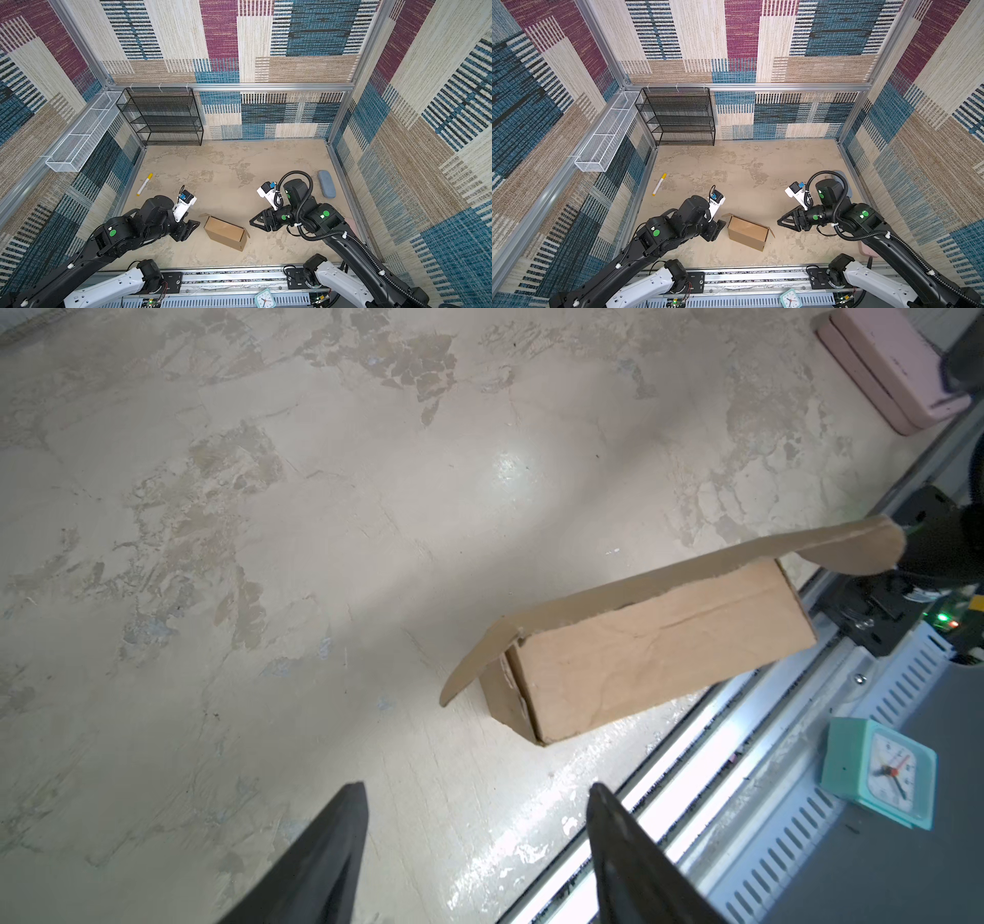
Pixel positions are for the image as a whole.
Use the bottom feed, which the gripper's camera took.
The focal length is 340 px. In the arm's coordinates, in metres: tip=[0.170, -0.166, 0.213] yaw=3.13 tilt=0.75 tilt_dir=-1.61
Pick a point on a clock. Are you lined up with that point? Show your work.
Clock: pixel (877, 771)
Spot straight below the gripper: (461, 744)
Error right in the image ≈ 0.334 m
Error up in the image ≈ -0.020 m
Image right, in the arm's axes = (cos(yaw), sin(yaw)) = (cos(3.13), sin(3.13)) = (-1.000, 0.012)
Image up, in the arm's axes = (-sin(yaw), cos(yaw)) = (-0.012, -1.000)
Move = error right × image right + error up × image up = 0.334 × (-1.000, 0.012) + (-0.020) × (-0.012, -1.000) = (-0.334, 0.024) m
Target = tip + move = (0.170, -0.166) + (-0.334, 0.024) = (-0.164, -0.142) m
Distance to move = √((-0.334)² + 0.024²) = 0.335 m
Lined up (within 0.02 m)? 0.335 ≥ 0.02, so no
